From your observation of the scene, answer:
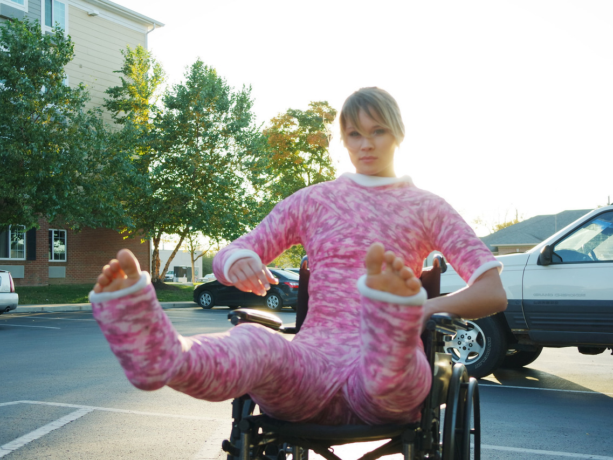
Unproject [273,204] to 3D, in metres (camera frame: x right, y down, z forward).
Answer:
(-1.62, -1.23, 29.88)

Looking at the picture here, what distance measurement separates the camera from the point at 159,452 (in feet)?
12.6

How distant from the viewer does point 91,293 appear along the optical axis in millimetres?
1331

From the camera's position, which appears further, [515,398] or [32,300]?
[32,300]

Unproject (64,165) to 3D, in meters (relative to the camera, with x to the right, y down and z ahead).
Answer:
(-7.29, -1.94, 18.49)

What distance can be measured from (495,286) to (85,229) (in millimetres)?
26488

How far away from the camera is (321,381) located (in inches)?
70.8

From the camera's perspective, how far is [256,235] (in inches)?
87.8

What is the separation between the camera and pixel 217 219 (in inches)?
1001

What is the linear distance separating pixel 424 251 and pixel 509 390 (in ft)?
15.6

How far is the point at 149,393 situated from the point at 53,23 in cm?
2349

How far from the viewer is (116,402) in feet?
17.7

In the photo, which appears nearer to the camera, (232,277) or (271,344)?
(271,344)

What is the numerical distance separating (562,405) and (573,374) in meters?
2.24

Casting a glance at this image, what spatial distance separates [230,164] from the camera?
26204mm

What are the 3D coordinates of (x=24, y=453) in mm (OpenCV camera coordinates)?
(-1708, 1355, 3706)

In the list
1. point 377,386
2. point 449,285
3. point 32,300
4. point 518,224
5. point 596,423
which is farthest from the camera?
point 518,224

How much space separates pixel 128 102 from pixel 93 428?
77.1 ft

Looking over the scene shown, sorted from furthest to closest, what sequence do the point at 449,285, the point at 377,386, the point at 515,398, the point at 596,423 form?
the point at 449,285 > the point at 515,398 > the point at 596,423 > the point at 377,386

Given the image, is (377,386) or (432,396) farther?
(432,396)

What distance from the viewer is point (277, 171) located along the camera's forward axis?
39.4m

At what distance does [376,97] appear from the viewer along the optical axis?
2146 mm

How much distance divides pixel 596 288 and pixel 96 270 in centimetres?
2381
